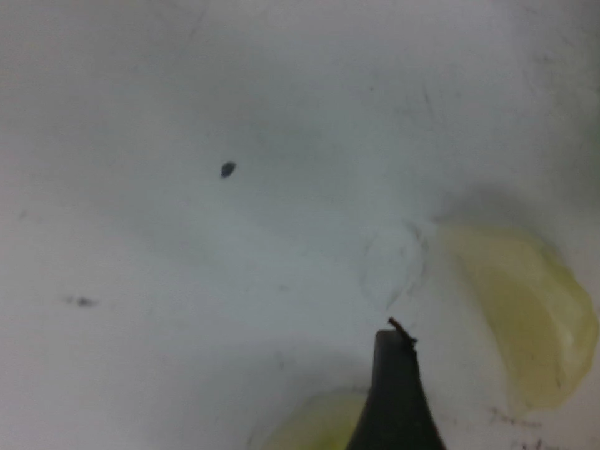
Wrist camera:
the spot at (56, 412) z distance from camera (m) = 0.143
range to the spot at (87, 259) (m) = 0.144
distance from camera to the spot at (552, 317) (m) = 0.169
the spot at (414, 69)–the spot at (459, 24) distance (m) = 0.019
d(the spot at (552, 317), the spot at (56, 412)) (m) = 0.141
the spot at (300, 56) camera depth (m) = 0.154
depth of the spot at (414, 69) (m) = 0.161
